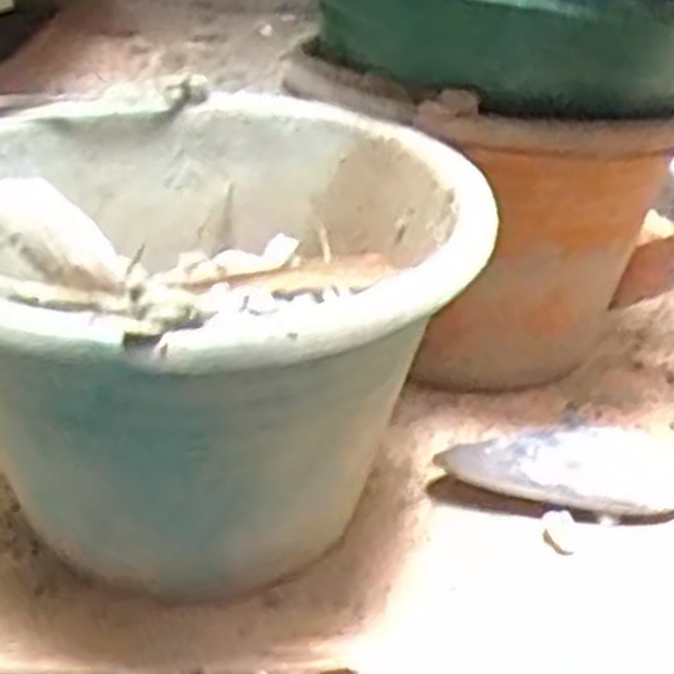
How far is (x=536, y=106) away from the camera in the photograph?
0.547 m

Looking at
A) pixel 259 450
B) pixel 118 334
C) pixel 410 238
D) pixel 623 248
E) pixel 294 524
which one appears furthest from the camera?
pixel 623 248

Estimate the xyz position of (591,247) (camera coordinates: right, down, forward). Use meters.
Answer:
(0.148, -0.052, 0.626)

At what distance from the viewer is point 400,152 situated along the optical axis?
540 mm

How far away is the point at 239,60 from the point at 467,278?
3.207ft

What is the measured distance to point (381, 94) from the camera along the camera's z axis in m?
0.561

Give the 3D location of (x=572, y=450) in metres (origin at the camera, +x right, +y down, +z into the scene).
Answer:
(0.130, 0.063, 0.587)

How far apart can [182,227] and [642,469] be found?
0.932ft

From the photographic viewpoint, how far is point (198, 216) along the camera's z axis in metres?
0.597

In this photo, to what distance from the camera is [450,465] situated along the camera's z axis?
0.561m

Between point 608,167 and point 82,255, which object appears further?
point 608,167

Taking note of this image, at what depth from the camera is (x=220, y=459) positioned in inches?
16.26

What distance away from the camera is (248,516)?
1.451ft

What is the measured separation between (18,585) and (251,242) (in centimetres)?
22.0

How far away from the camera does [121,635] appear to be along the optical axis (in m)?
0.457

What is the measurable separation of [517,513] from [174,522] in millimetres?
189

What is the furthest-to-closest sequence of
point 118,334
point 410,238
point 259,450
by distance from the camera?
point 410,238 → point 259,450 → point 118,334

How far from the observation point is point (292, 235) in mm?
580

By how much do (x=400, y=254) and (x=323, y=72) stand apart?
0.125 metres

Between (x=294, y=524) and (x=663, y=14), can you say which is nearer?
(x=294, y=524)

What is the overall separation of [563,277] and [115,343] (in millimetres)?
350

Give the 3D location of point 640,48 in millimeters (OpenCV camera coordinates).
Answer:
(149, -142, 537)

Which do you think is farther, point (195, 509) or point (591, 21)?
point (591, 21)
